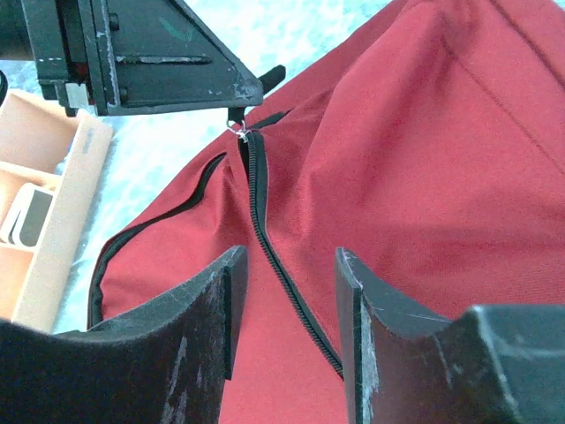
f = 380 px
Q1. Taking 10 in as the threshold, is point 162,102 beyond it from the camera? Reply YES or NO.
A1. NO

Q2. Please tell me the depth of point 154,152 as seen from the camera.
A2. 17.3 in

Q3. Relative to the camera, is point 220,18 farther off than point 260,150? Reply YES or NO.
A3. YES

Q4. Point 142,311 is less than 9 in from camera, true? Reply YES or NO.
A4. YES

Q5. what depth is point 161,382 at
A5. 2.5 in

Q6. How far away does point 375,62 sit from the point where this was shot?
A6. 9.2 in

